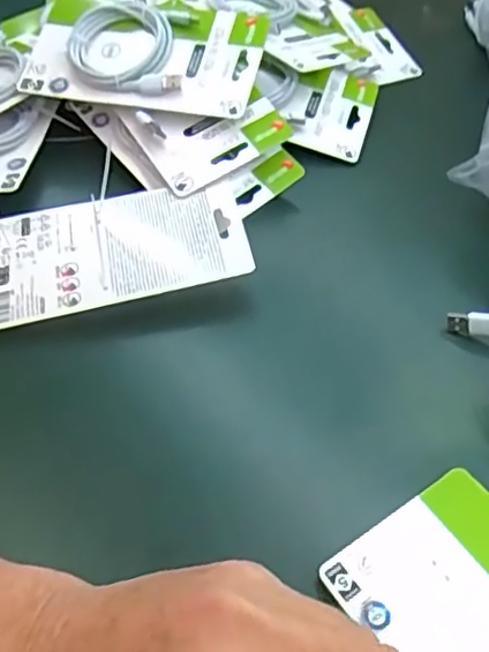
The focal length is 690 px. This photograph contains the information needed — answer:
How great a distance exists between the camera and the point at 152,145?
51.1 cm

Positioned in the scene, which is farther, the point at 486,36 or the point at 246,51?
the point at 486,36

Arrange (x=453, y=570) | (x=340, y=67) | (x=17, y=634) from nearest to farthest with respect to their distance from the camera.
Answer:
1. (x=17, y=634)
2. (x=453, y=570)
3. (x=340, y=67)

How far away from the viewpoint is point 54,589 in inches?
9.81

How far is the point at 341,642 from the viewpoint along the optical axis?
0.206 meters

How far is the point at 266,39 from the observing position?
53.3cm

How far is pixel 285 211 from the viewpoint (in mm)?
530

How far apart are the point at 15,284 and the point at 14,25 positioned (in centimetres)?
32.0

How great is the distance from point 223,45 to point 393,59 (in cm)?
18.0

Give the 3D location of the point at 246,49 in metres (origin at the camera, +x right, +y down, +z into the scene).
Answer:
(0.002, -0.205, 0.507)

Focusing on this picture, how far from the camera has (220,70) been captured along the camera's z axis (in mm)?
509

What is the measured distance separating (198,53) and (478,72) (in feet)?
0.867

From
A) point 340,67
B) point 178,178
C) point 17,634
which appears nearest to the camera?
point 17,634

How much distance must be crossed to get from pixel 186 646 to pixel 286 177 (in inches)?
14.78

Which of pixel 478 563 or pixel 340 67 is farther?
pixel 340 67

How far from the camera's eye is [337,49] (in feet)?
1.860

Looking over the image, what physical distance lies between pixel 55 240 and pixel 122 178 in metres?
0.078

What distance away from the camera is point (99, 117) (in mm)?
549

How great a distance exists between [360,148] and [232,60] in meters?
0.122

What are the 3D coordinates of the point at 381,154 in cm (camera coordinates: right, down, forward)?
(11.0, -13.8, 54.5)

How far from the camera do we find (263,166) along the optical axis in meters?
0.512

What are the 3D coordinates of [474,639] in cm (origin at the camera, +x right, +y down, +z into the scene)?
(10.6, 14.5, 32.1)

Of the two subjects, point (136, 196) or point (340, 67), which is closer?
point (136, 196)
